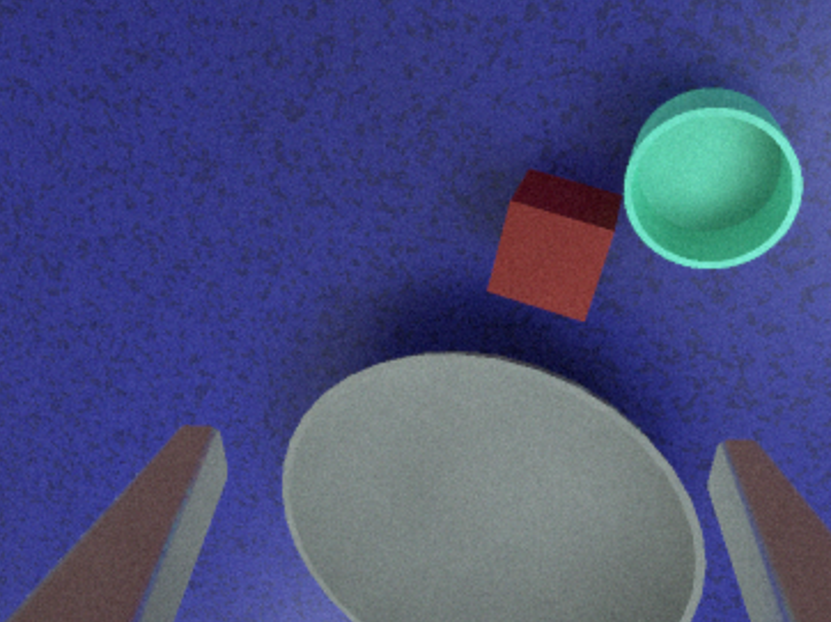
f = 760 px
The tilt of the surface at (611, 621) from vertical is 41°.
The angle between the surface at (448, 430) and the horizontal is 0°.
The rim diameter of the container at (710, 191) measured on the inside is 4.1 cm.
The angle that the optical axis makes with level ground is 56°.
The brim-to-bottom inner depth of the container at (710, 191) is 2.1 cm.
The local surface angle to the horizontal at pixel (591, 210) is 90°.
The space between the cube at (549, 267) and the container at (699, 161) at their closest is 0.5 cm.
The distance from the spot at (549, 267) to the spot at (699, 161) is 5.3 cm.
